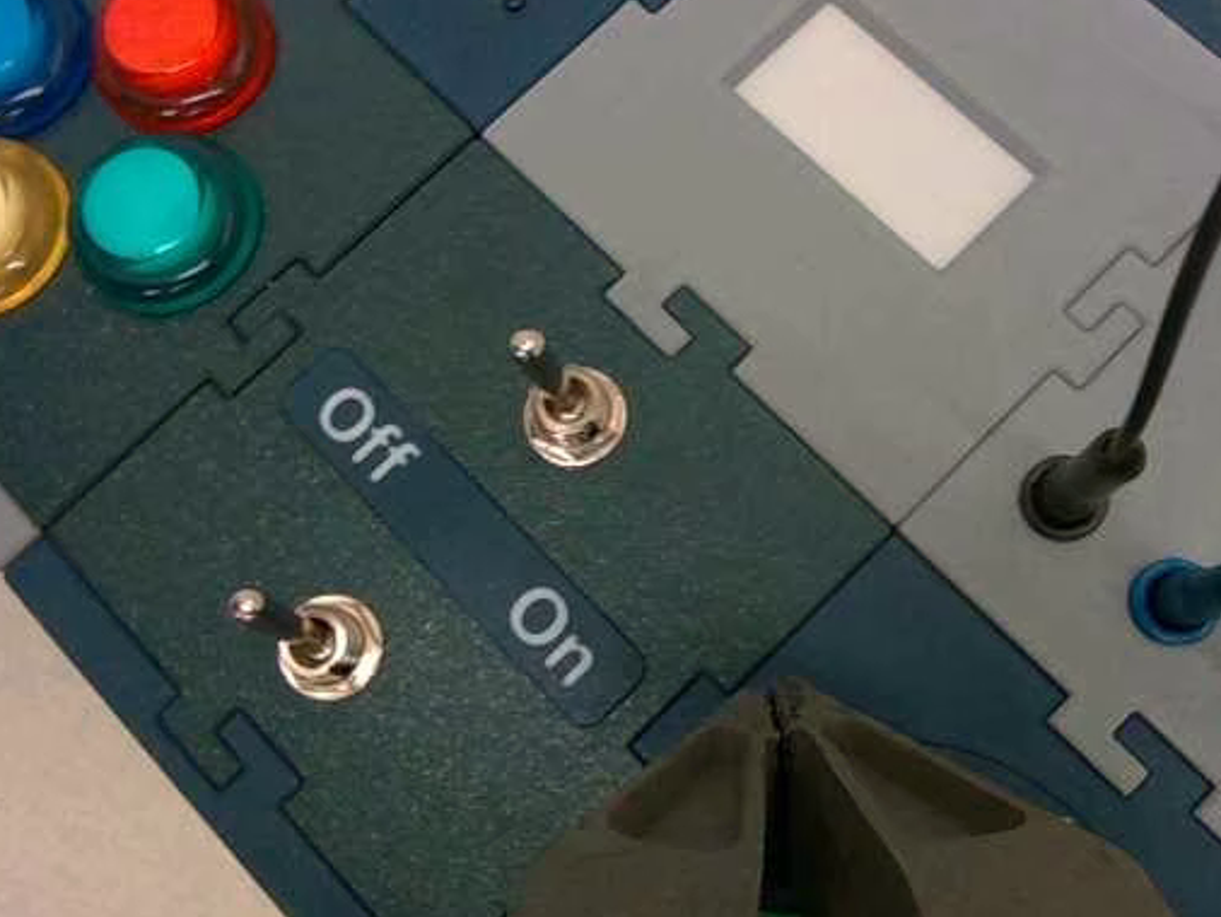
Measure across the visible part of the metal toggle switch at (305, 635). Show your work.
Physical size ≈ 1.5 cm
Endpoints: (301, 692), (308, 598)
Apparent size = √((308 - 301)² + (692 - 598)²) = 94 px
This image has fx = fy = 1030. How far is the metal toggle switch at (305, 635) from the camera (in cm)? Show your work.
Distance = focal length × physical size / apparent size = 1030 × 1.5 / 94 = 16.4 cm
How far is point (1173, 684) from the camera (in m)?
0.157
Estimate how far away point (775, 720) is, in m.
0.126
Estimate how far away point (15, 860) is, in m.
0.245
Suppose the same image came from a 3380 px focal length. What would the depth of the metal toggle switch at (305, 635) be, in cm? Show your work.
Distance = focal length × physical size / apparent size = 3380 × 1.5 / 94 = 53.9 cm
